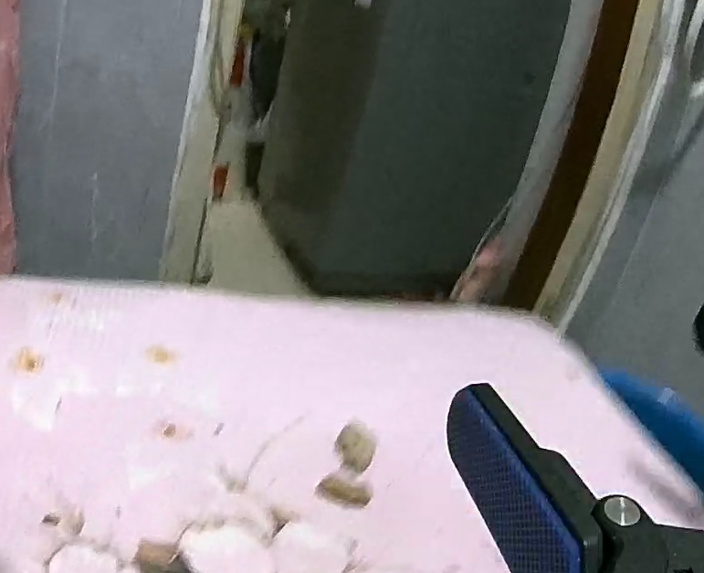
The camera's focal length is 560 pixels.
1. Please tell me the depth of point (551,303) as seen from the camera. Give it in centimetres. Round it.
106cm
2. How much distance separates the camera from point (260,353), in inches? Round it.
12in
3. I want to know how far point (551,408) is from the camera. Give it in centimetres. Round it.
33cm
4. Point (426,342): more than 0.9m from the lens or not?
no
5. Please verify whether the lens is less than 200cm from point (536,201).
yes
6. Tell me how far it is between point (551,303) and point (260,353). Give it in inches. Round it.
34in
